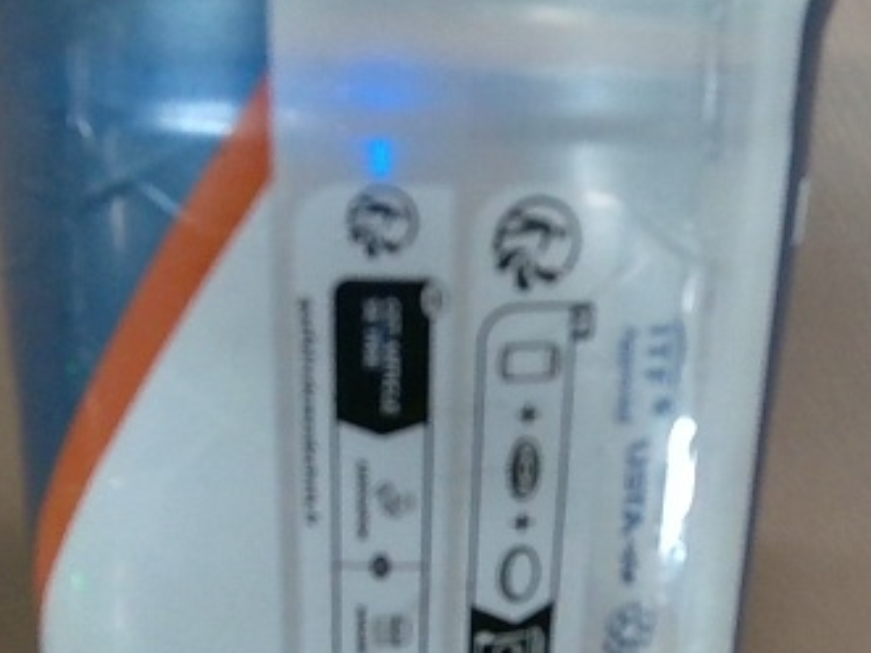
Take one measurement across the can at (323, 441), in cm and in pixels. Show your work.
Real span ≈ 6.7 cm
Endpoints: (24, 441), (759, 441)
Span in pixels = 759 - 24 = 735 px
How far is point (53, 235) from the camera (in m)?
0.079
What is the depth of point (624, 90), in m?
0.075
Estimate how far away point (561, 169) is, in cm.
7.4
